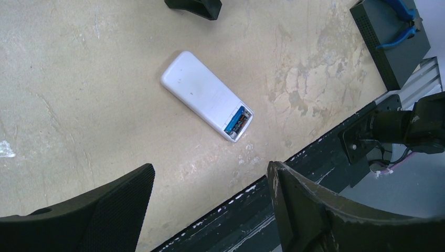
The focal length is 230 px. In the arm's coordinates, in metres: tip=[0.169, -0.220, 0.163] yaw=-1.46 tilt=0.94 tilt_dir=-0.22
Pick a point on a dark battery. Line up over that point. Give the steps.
Dark battery: at (242, 122)
Going straight down, the gripper lands at: (169, 149)
Offset right in the picture ≈ 0.099 m
Offset up in the picture ≈ 0.036 m
Picture right, in the arm's axes = (cos(yaw), sin(yaw)) = (cos(-1.46), sin(-1.46)) = (0.111, -0.994)
Picture up, in the arm's axes = (-sin(yaw), cos(yaw)) = (0.994, 0.111)
Move = offset right × picture right + offset up × picture up = 0.099 × (0.111, -0.994) + 0.036 × (0.994, 0.111) = (0.047, -0.094) m
Target = tip + move = (0.169, -0.220) + (0.047, -0.094) = (0.216, -0.314) m
Distance to move = √(0.047² + (-0.094)²) = 0.105 m
Lined up before moving (within 0.02 m)? 0.105 ≥ 0.02, so no
